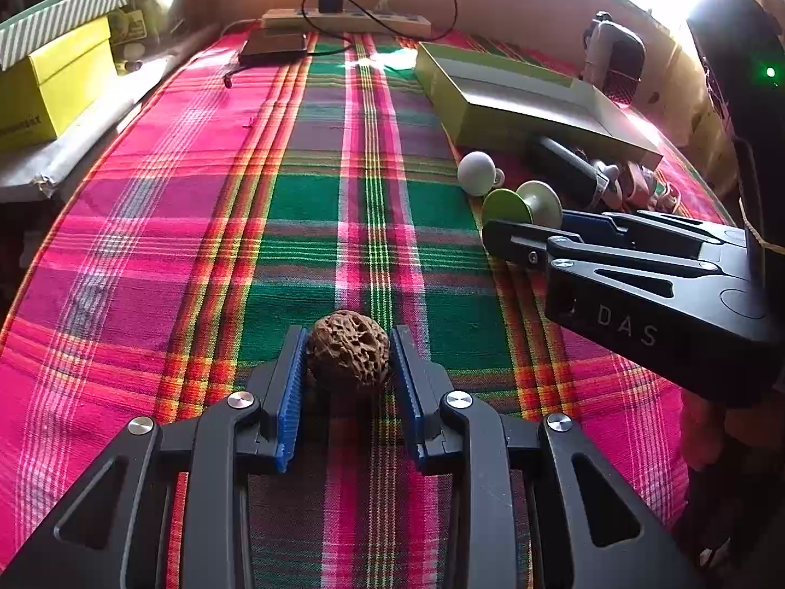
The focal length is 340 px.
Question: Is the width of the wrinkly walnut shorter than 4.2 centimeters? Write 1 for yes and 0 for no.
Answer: 1

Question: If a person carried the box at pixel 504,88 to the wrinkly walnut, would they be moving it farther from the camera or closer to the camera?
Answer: closer

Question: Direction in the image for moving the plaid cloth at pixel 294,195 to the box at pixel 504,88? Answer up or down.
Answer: up

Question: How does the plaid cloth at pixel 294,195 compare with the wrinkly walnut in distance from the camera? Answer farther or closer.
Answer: farther

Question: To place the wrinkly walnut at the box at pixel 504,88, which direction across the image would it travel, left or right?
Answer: right

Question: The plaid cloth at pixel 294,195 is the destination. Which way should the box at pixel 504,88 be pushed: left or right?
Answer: left

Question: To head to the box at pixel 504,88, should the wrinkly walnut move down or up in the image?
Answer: up

